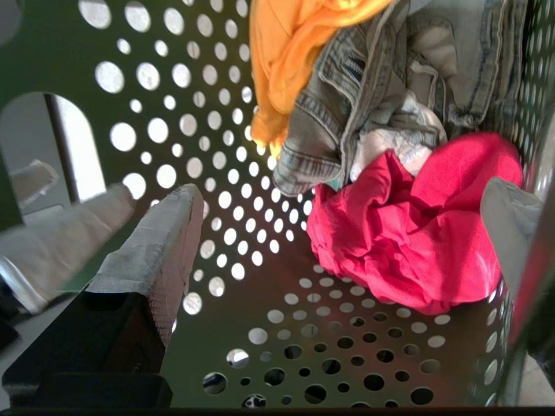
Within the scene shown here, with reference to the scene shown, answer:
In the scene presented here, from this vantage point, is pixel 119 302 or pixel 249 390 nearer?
pixel 119 302

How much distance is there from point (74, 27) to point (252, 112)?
0.525 feet

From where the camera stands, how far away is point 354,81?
1.079 ft

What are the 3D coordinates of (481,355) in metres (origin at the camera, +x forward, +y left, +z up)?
(0.280, -0.161, -0.117)

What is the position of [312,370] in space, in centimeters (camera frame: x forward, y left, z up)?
(30.8, -2.9, -13.5)

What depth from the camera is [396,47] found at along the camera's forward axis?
324mm

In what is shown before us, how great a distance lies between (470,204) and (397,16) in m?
0.173

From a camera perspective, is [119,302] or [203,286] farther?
[203,286]

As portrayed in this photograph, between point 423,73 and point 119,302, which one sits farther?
point 423,73

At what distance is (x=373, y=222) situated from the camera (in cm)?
33.8

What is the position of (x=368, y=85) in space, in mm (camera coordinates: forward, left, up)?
(318, -79, 107)

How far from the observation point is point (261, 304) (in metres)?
0.369

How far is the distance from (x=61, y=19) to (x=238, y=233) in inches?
8.38

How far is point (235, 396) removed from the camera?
29.1cm

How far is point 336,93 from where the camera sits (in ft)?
1.091

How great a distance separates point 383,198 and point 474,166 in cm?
8.2

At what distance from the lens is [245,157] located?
366 millimetres

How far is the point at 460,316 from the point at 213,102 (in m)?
0.294

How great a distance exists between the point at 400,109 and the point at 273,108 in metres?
0.128

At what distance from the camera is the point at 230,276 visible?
0.358 m

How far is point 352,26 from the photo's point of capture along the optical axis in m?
0.312
